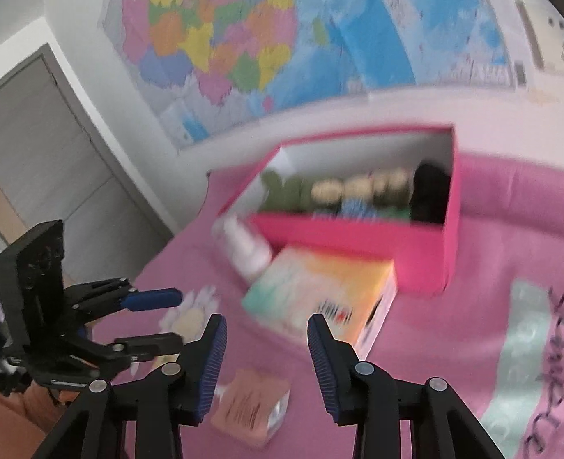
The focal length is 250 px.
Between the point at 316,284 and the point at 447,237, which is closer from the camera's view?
the point at 447,237

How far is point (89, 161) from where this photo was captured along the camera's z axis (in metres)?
1.116

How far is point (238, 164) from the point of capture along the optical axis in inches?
25.53

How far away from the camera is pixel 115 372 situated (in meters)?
0.126

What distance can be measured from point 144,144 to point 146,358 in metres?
1.091

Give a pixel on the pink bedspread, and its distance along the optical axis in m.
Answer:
(472, 316), 0.174 m

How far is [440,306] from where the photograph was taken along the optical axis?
0.663 feet

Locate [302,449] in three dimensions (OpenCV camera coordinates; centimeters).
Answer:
(2.0, 18.3, 15.3)

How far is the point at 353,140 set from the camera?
339mm

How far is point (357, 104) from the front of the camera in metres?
0.335

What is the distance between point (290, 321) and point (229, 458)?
0.154 metres

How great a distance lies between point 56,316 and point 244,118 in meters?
0.491

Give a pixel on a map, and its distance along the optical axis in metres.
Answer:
(225, 41), 0.368 metres

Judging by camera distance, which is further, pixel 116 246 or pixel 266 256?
pixel 116 246

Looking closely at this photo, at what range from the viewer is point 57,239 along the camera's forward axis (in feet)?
0.474

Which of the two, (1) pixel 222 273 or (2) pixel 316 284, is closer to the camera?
(2) pixel 316 284

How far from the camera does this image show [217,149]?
658mm

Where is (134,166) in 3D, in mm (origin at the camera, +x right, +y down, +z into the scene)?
(-880, -404, 1314)

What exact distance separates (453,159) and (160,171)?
1163 mm
